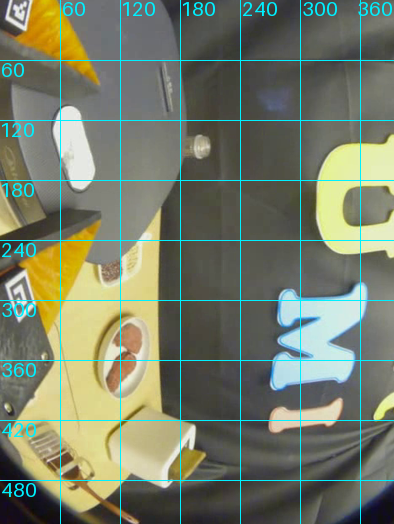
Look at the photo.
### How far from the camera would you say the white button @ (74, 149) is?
~133 mm

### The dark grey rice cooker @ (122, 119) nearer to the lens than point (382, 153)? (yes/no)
yes

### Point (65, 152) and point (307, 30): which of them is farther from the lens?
point (307, 30)

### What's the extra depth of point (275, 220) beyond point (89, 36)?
~566 mm

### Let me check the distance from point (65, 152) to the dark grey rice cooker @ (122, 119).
~63 mm

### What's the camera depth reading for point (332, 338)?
~727 mm

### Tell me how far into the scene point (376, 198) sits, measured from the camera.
~572 mm

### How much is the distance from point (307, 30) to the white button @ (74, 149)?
~756 mm

